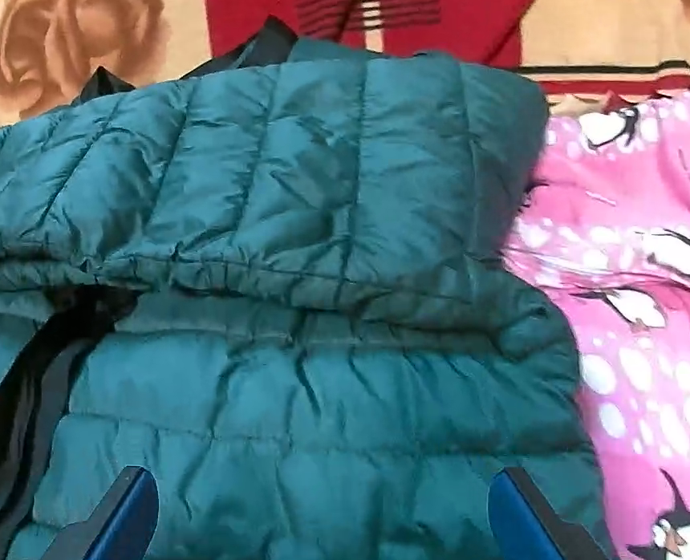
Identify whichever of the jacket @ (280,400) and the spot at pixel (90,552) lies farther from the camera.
The jacket @ (280,400), I'd say.
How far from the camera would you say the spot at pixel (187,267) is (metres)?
Somewhere near 0.192 m.
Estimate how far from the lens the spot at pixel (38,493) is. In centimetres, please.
Estimated at 14.1 cm.
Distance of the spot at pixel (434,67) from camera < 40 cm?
yep
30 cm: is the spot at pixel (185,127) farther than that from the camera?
nope
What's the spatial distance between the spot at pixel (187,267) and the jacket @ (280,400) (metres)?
They're about 0.067 m apart.
